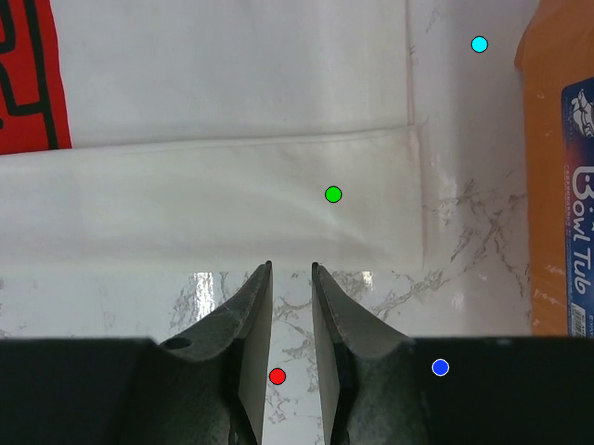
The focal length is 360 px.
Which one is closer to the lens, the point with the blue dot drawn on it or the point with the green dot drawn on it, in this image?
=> The point with the blue dot drawn on it
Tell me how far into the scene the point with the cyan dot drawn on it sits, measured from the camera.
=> ~216 mm
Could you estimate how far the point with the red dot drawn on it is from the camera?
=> ~256 mm
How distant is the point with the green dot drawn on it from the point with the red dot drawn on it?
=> ~135 mm
